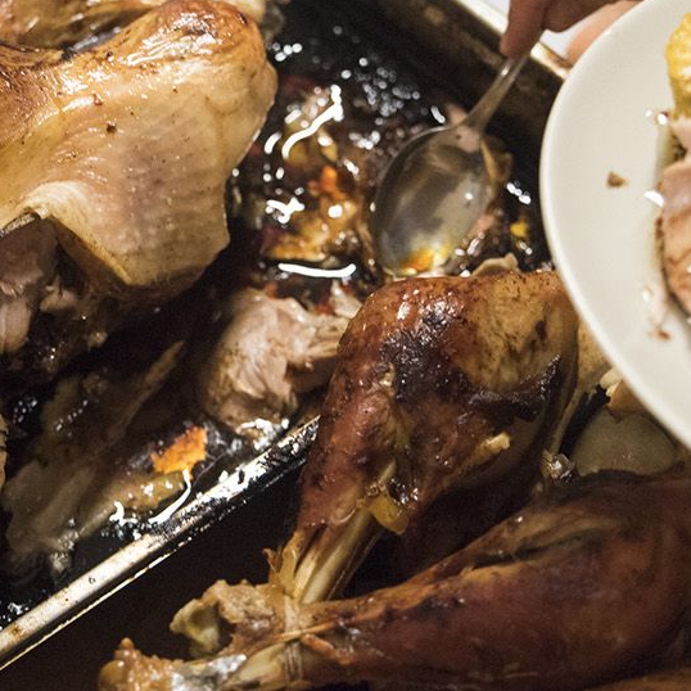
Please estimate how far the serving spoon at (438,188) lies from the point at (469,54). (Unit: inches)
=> ~3 inches
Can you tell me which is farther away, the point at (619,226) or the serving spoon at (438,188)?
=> The serving spoon at (438,188) sits farther back.
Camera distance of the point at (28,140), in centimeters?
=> Depth: 73 centimeters.
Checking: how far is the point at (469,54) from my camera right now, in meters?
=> About 0.88 meters.
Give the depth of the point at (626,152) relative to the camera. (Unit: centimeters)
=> Somewhere near 61 centimeters.
